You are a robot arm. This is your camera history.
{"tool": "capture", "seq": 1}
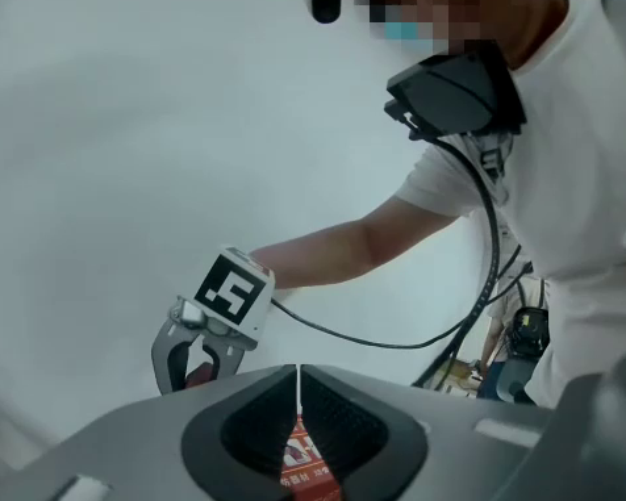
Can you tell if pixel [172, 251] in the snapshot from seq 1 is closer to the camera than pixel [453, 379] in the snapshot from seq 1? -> Yes
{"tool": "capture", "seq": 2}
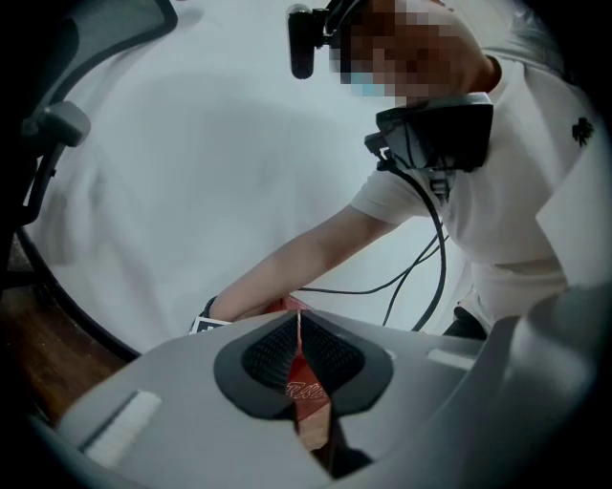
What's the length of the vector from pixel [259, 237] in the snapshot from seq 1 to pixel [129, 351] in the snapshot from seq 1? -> Approximately 298 mm
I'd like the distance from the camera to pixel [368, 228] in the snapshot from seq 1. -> Approximately 298 mm
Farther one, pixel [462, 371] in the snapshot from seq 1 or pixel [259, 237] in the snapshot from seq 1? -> Pixel [462, 371] in the snapshot from seq 1
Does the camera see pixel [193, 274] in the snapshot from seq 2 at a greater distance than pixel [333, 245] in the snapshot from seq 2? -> Yes
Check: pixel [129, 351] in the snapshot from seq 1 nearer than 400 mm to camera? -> Yes
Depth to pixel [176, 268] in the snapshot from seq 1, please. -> Approximately 277 mm
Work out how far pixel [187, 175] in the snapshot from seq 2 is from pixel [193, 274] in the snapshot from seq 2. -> Approximately 221 mm
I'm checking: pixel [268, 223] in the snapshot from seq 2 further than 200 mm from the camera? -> Yes
